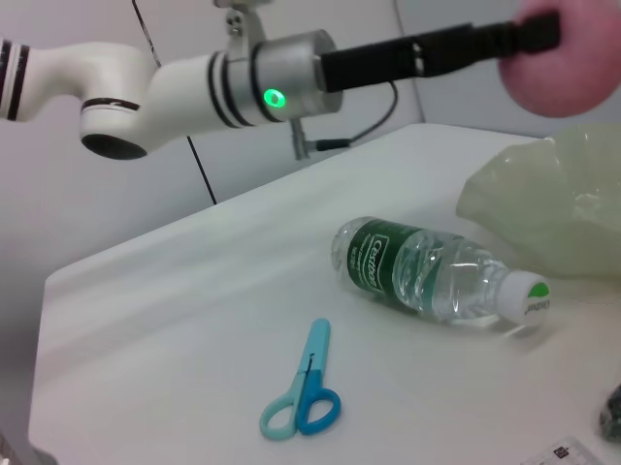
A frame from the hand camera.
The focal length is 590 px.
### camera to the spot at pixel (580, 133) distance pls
Around 52.1 cm.

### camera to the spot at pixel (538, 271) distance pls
Around 43.4 cm.

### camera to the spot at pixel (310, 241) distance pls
Around 61.9 cm.

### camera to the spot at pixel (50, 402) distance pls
Around 47.4 cm.

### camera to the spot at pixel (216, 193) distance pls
Around 89.2 cm.

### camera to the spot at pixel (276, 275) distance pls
Around 56.7 cm.

